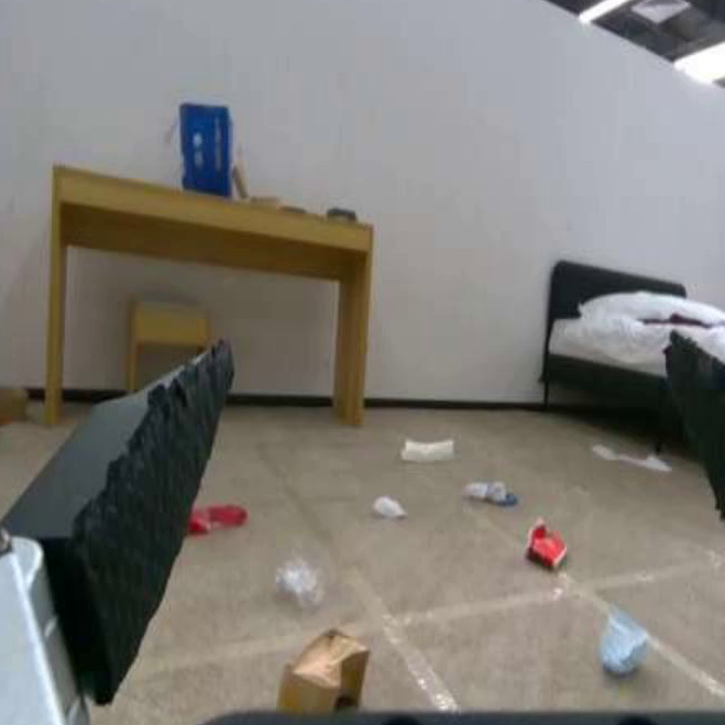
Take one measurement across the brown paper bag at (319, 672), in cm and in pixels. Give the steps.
Physical size ≈ 12.5 cm
Edge pixels: (286, 666), (363, 680)
Size in the image = √((363 − 286)² + (680 − 666)²) = 78 px
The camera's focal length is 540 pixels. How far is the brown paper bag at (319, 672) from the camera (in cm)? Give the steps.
Depth = focal length × physical size / size in the image = 540 × 12.5 / 78 = 86.5 cm
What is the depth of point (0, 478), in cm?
160.0
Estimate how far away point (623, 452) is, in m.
2.889
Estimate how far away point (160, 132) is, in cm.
263.9
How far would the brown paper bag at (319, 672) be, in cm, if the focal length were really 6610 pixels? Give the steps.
Depth = focal length × physical size / size in the image = 6610 × 12.5 / 78 = 1059.3 cm
